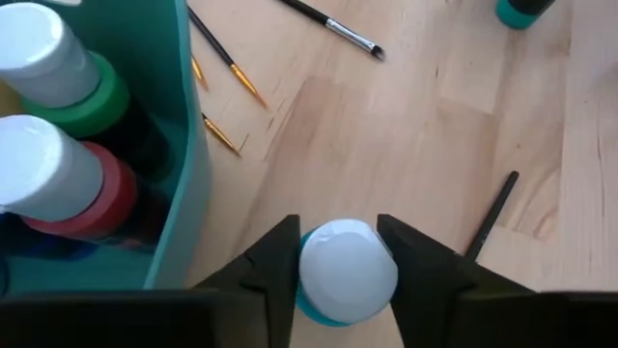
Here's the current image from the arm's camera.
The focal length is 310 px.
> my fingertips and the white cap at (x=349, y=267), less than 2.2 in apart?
yes
